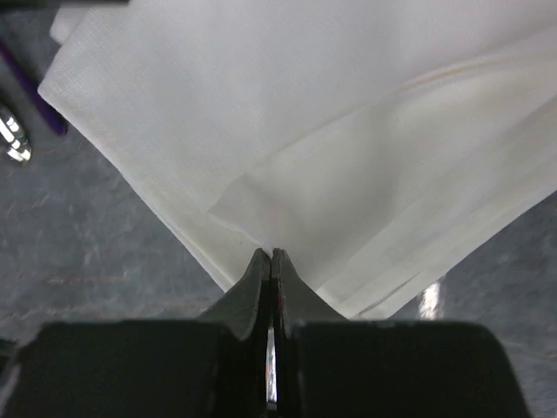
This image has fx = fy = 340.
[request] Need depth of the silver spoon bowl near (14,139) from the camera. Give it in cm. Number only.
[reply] 22.8
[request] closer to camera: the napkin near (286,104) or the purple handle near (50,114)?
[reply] napkin
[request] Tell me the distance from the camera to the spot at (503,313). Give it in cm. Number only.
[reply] 16.5
